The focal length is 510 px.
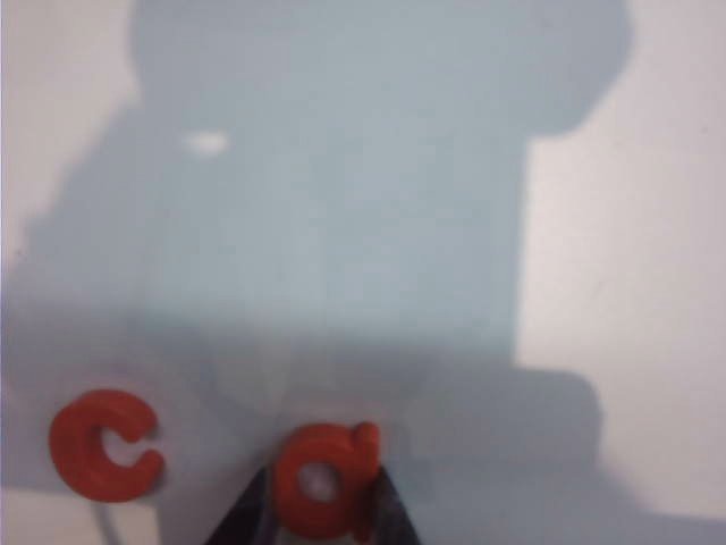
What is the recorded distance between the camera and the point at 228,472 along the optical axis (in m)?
0.11

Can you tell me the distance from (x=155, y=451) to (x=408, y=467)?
5.3cm

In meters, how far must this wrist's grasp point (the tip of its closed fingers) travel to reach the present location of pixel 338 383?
0.02

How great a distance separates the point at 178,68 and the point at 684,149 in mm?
85

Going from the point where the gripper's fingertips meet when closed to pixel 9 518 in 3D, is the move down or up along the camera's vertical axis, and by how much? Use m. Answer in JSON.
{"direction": "down", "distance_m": 0.021}

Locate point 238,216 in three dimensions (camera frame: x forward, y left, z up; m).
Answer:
(0.096, 0.024, 0.010)

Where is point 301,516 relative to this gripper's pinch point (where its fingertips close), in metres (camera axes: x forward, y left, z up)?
(0.000, 0.004, -0.008)

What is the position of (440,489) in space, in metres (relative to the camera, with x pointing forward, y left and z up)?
(0.103, -0.014, -0.044)

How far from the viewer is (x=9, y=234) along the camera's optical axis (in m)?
0.10

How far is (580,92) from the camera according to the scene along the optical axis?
83mm

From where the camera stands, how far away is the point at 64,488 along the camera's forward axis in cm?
11.6

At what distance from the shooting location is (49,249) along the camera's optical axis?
0.337ft

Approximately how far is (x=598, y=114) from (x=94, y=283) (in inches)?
3.83

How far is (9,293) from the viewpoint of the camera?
0.349 ft

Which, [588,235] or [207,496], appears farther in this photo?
[207,496]

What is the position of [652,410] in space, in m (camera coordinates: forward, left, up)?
(0.094, -0.051, -0.025)

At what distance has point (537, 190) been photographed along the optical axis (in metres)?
0.09

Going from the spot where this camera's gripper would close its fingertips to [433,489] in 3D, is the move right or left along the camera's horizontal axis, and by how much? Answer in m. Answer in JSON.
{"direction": "right", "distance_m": 0.022}

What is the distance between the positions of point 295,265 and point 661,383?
6.9cm

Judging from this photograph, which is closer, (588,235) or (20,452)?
(588,235)

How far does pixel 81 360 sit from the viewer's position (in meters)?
0.11

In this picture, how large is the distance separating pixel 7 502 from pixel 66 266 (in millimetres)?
63

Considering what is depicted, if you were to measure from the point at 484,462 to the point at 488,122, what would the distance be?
64 millimetres

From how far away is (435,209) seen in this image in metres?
0.09
